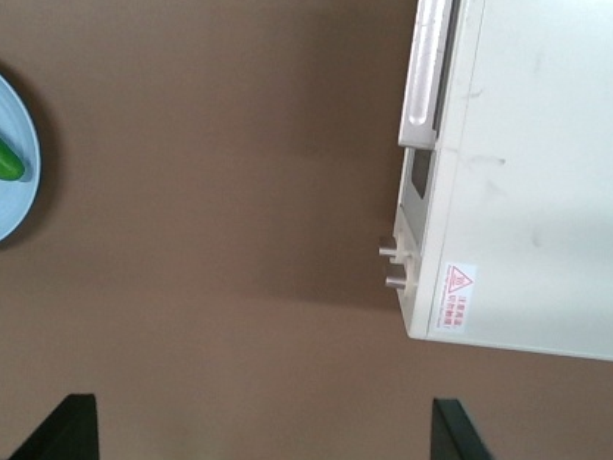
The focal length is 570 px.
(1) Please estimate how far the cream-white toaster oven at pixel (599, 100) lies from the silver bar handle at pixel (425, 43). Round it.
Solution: about 12 centimetres
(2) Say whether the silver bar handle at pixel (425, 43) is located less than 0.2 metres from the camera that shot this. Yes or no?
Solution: no
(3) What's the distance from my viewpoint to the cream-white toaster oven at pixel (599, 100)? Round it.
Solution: about 37 centimetres
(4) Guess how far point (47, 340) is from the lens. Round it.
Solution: about 68 centimetres
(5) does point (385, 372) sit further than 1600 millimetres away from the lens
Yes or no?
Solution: no
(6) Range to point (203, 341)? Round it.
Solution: about 67 centimetres
